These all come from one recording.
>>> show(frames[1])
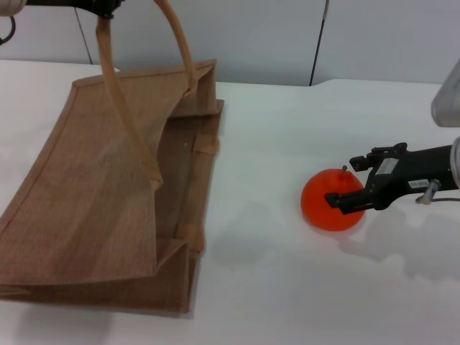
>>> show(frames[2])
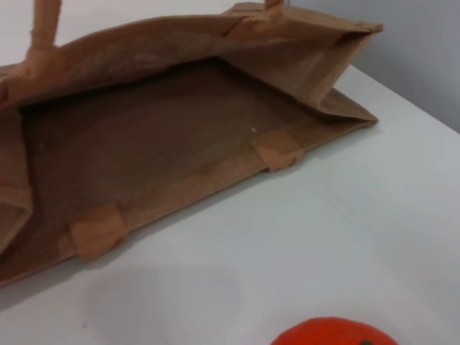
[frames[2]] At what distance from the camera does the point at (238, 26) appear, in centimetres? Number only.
33.1

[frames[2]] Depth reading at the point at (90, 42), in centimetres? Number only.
29.1

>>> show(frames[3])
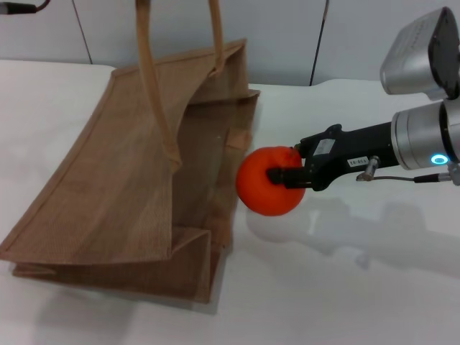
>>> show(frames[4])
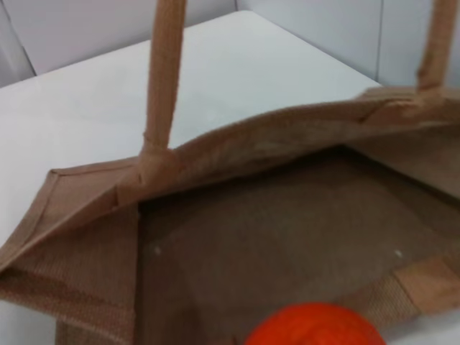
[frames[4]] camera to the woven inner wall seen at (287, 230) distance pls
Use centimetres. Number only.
36.8

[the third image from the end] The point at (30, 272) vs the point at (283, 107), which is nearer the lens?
point at (30, 272)

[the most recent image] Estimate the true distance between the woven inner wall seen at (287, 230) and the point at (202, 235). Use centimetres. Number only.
7.3

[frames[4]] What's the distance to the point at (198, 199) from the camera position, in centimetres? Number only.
40.9

